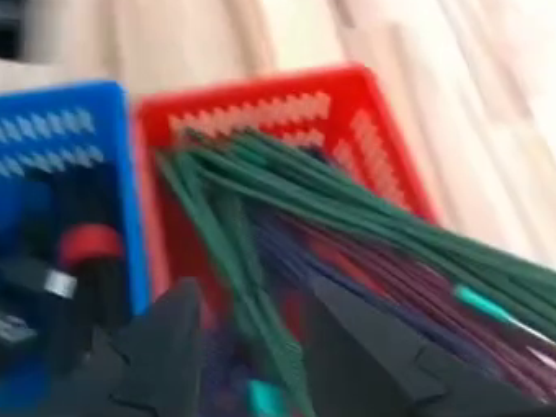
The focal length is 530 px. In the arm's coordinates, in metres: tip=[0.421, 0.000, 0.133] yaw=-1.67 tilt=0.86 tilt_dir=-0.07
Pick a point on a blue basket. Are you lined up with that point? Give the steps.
Blue basket: at (53, 130)
Going straight down, the gripper lands at: (241, 375)
Offset right in the picture ≈ -0.085 m
Offset up in the picture ≈ 0.118 m
Picture right, in the arm's axes = (cos(yaw), sin(yaw)) = (cos(-1.67), sin(-1.67)) = (-0.099, -0.995)
Picture up, in the arm's axes = (-sin(yaw), cos(yaw)) = (0.995, -0.099)
Move = offset right × picture right + offset up × picture up = -0.085 × (-0.099, -0.995) + 0.118 × (0.995, -0.099) = (0.126, 0.073) m
Target = tip + move = (0.421, 0.000) + (0.126, 0.073) = (0.547, 0.073) m
Distance to move = √(0.126² + 0.073²) = 0.146 m
Lined up (within 0.02 m)? 0.146 ≥ 0.02, so no
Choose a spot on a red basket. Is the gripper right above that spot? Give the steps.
Red basket: at (318, 107)
Going straight down, the gripper lands at: (241, 375)
Offset right in the picture ≈ 0.041 m
Offset up in the picture ≈ 0.129 m
Picture right, in the arm's axes = (cos(yaw), sin(yaw)) = (cos(-1.67), sin(-1.67)) = (-0.099, -0.995)
Picture up, in the arm's axes = (-sin(yaw), cos(yaw)) = (0.995, -0.099)
Move = offset right × picture right + offset up × picture up = 0.041 × (-0.099, -0.995) + 0.129 × (0.995, -0.099) = (0.124, -0.054) m
Target = tip + move = (0.421, 0.000) + (0.124, -0.054) = (0.545, -0.054) m
Distance to move = √(0.124² + (-0.054)²) = 0.135 m
Lined up (within 0.02 m)? 0.135 ≥ 0.02, so no
